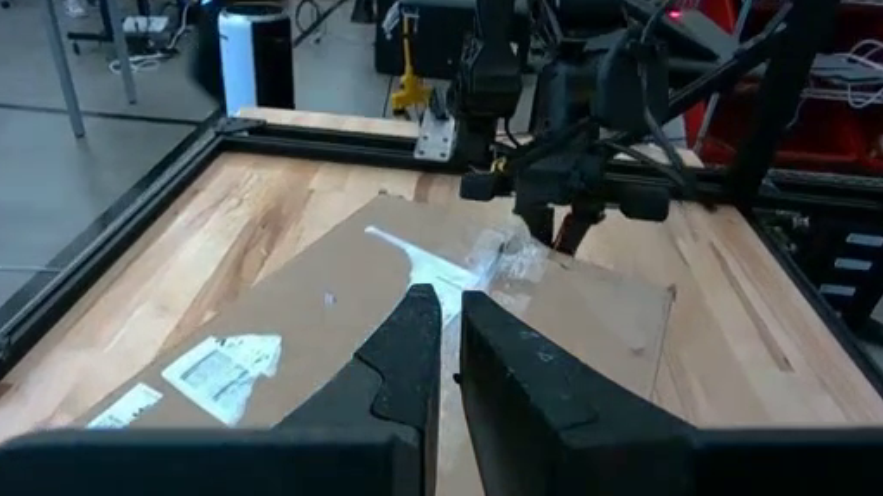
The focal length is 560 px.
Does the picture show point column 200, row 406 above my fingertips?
no

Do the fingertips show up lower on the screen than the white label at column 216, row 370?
no

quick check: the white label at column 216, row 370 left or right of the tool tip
left

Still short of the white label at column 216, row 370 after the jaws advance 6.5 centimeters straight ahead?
yes

